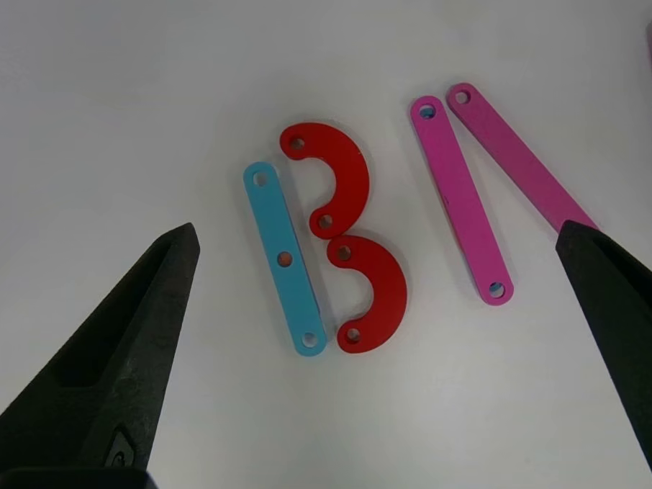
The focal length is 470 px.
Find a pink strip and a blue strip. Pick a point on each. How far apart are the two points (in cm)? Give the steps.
Pink strip: pixel (448, 168), depth ≈ 27.4 cm
Blue strip: pixel (260, 177), depth ≈ 28.3 cm
Gap across the image ≈ 11.3 cm
Depth gap = 28.3 - 27.4 = 0.9 cm
Distance = √(gap across the image² + depth gap²) = √(11.3² + 0.9²) = 11.3 cm
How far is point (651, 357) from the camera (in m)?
0.08
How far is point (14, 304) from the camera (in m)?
0.30
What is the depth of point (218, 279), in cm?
29.2
